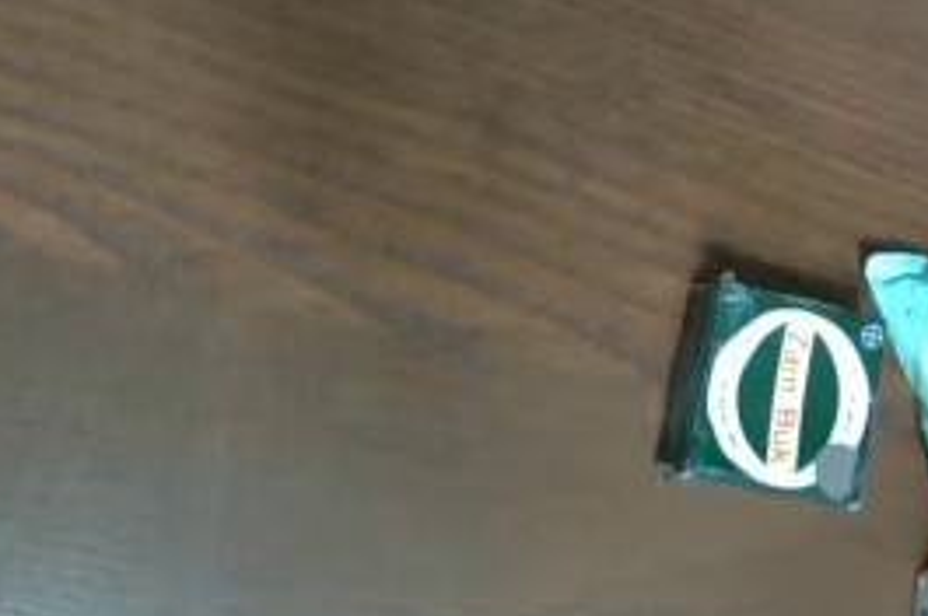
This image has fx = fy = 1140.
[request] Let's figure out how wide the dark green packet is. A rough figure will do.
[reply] It's about 64 millimeters across.
